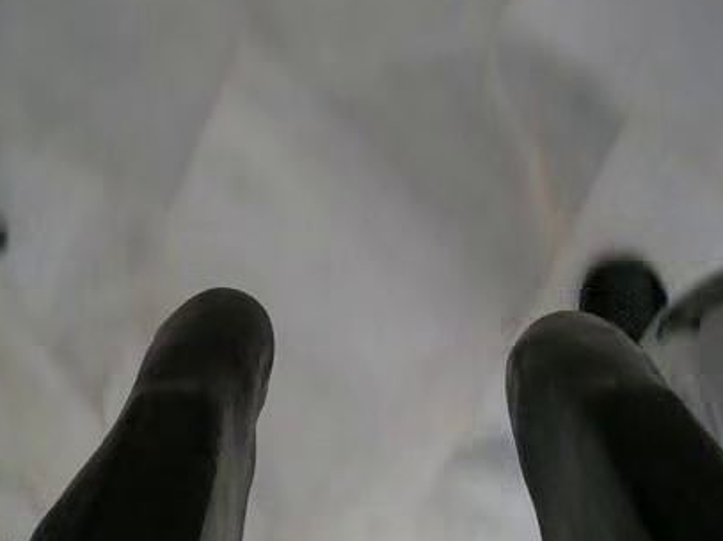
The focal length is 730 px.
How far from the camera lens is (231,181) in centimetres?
63.6

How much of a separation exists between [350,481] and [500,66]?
0.377m

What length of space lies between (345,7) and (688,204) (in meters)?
0.312

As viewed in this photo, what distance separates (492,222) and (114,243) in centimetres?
33.8

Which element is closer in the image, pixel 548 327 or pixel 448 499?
pixel 548 327

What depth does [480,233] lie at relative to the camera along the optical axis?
0.609m

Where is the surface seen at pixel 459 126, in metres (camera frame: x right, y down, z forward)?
(0.078, -0.115, 0.602)

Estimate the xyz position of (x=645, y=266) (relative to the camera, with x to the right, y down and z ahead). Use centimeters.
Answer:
(22.5, -0.2, 59.0)

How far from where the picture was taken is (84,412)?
695 millimetres

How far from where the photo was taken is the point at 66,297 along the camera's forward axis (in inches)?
26.79

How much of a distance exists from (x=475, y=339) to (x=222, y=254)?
23.2cm

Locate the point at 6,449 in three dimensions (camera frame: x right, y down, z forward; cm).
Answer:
(-36.6, 18.5, 72.8)

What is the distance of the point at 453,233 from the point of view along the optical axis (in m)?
0.612

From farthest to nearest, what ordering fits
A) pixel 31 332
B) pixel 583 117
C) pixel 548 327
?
pixel 31 332 → pixel 583 117 → pixel 548 327

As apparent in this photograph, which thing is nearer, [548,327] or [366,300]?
[548,327]

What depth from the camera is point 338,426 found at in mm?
648

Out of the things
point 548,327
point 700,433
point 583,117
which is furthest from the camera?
point 583,117

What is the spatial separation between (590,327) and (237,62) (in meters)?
0.573

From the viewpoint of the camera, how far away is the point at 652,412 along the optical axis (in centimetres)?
7.2

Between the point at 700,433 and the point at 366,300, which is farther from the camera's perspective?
the point at 366,300

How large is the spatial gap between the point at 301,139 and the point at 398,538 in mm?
366

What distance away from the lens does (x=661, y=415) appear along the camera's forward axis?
72 mm

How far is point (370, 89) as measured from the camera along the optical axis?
0.609 metres
